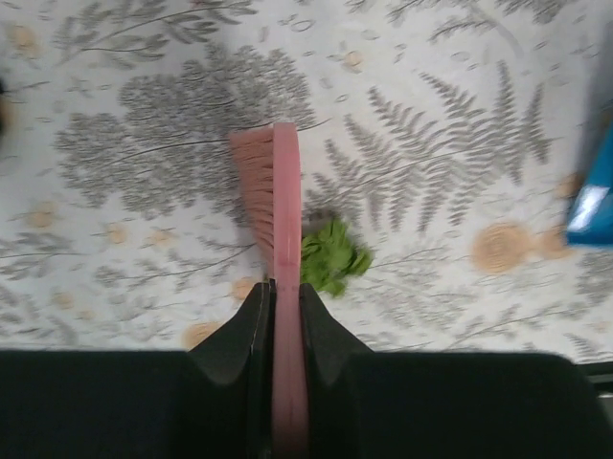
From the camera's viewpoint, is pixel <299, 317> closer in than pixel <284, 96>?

Yes

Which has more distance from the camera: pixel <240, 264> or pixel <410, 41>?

Pixel <240, 264>

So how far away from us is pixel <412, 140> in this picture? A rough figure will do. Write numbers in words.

Twenty-five centimetres

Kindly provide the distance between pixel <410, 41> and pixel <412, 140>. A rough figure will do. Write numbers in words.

Five centimetres

